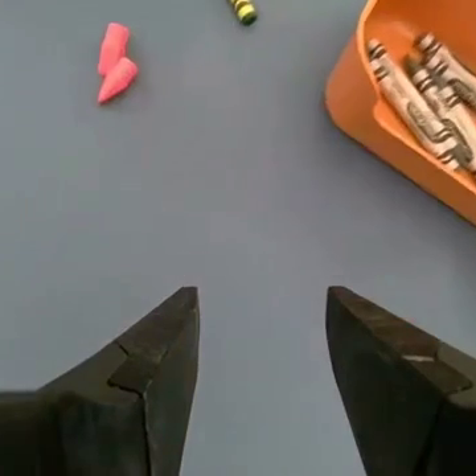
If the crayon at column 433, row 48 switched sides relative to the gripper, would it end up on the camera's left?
yes
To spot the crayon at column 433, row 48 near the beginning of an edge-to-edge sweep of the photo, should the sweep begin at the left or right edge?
right
